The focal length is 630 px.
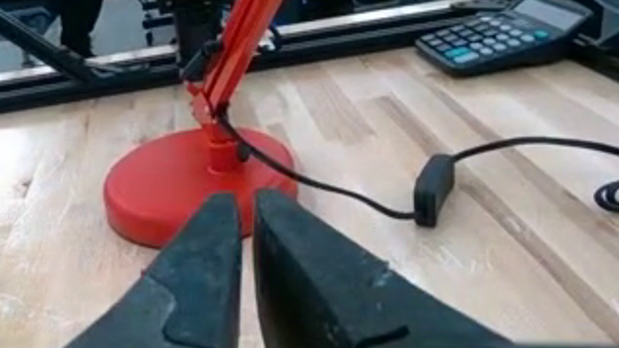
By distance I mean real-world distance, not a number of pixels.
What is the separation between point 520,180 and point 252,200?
0.188 m

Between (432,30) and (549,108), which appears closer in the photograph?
(549,108)

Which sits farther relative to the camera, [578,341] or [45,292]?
[45,292]

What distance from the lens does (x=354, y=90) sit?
0.669 metres

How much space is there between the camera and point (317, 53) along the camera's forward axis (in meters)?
0.768

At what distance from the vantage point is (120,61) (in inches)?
31.69

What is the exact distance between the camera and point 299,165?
1.745ft

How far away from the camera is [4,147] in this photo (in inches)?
24.22

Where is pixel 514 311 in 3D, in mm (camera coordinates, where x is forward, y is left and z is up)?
(358, -102, -70)

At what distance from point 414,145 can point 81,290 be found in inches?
11.50

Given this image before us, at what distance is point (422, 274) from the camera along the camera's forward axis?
391 millimetres

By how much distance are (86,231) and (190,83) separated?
0.471 feet

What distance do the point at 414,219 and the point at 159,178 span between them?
18.5 centimetres

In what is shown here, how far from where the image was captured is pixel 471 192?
1.534 ft

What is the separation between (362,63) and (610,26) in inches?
9.75

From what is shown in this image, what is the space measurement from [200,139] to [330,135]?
0.125 meters

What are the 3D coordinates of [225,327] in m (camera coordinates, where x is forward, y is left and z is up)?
(0.064, 0.009, -0.015)

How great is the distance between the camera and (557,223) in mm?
428

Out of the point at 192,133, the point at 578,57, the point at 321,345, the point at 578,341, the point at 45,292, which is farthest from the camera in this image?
the point at 578,57

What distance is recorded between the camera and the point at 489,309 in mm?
361

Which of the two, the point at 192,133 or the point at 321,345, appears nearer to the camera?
the point at 321,345

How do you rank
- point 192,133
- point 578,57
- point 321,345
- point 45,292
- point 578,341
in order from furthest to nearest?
point 578,57 → point 192,133 → point 45,292 → point 578,341 → point 321,345

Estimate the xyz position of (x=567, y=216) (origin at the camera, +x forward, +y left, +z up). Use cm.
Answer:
(43.6, -15.7, -2.5)
